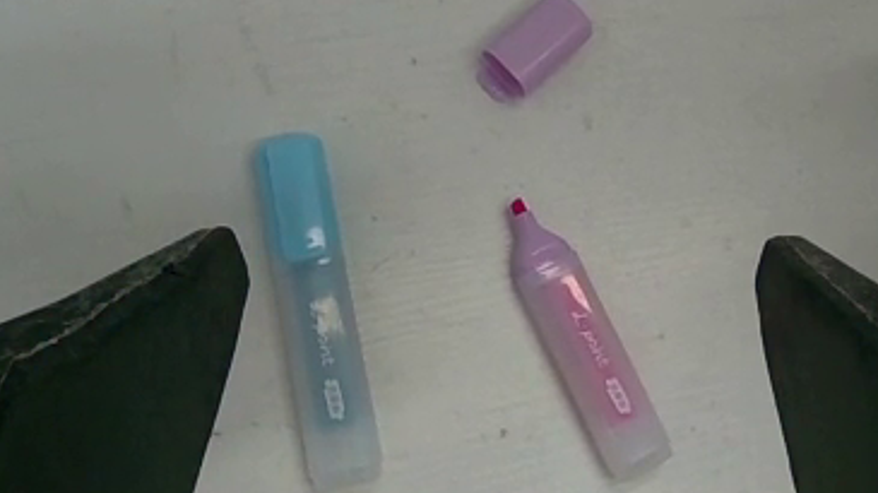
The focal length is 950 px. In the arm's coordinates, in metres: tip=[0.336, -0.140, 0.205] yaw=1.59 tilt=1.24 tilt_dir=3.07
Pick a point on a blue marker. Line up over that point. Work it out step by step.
Blue marker: pixel (342, 453)
Going straight down, the gripper lands at: (387, 377)
Offset right in the image ≈ -0.013 m
Offset up in the image ≈ -0.025 m
Image right, in the arm's axes = (cos(yaw), sin(yaw)) = (cos(1.59), sin(1.59)) = (-0.019, 1.000)
Image up, in the arm's axes = (-sin(yaw), cos(yaw)) = (-1.000, -0.019)
Move = offset right × image right + offset up × image up = -0.013 × (-0.019, 1.000) + (-0.025) × (-1.000, -0.019) = (0.025, -0.013) m
Target = tip + move = (0.336, -0.140) + (0.025, -0.013) = (0.361, -0.153) m
Length of the move = √(0.025² + (-0.013)²) = 0.028 m
Lined up to begin with (within 0.02 m)? 0.028 ≥ 0.02, so no
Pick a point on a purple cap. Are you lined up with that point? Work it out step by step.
Purple cap: pixel (535, 44)
Going straight down, the gripper lands at: (387, 377)
Offset right in the image ≈ 0.045 m
Offset up in the image ≈ 0.118 m
Image right, in the arm's axes = (cos(yaw), sin(yaw)) = (cos(1.59), sin(1.59)) = (-0.019, 1.000)
Image up, in the arm's axes = (-sin(yaw), cos(yaw)) = (-1.000, -0.019)
Move = offset right × image right + offset up × image up = 0.045 × (-0.019, 1.000) + 0.118 × (-1.000, -0.019) = (-0.119, 0.043) m
Target = tip + move = (0.336, -0.140) + (-0.119, 0.043) = (0.217, -0.097) m
Length of the move = √((-0.119)² + 0.043²) = 0.127 m
Lined up (within 0.02 m)? 0.127 ≥ 0.02, so no
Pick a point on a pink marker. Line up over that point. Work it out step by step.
Pink marker: pixel (552, 277)
Going straight down, the gripper lands at: (387, 377)
Offset right in the image ≈ 0.054 m
Offset up in the image ≈ 0.034 m
Image right, in the arm's axes = (cos(yaw), sin(yaw)) = (cos(1.59), sin(1.59)) = (-0.019, 1.000)
Image up, in the arm's axes = (-sin(yaw), cos(yaw)) = (-1.000, -0.019)
Move = offset right × image right + offset up × image up = 0.054 × (-0.019, 1.000) + 0.034 × (-1.000, -0.019) = (-0.035, 0.053) m
Target = tip + move = (0.336, -0.140) + (-0.035, 0.053) = (0.301, -0.087) m
Length of the move = √((-0.035)² + 0.053²) = 0.064 m
Lined up to begin with (within 0.02 m)? 0.064 ≥ 0.02, so no
